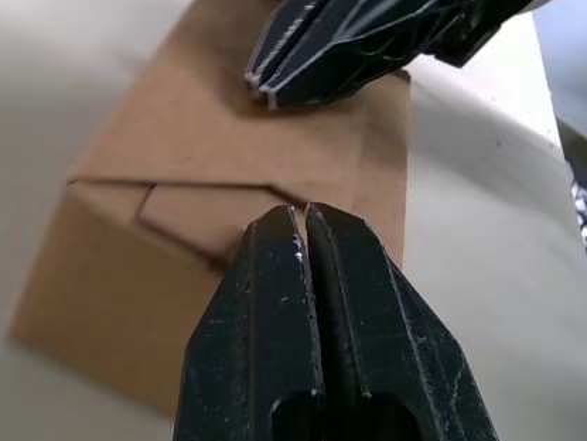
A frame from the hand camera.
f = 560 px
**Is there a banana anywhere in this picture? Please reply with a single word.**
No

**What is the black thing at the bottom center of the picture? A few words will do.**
A black gripper finger

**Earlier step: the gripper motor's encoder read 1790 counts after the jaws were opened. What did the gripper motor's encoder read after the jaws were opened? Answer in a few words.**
1790 counts

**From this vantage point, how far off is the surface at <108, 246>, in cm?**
9 centimeters

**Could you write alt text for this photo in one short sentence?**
Black robot gripper fingers reach over a brown cardboard box on a pale surface.

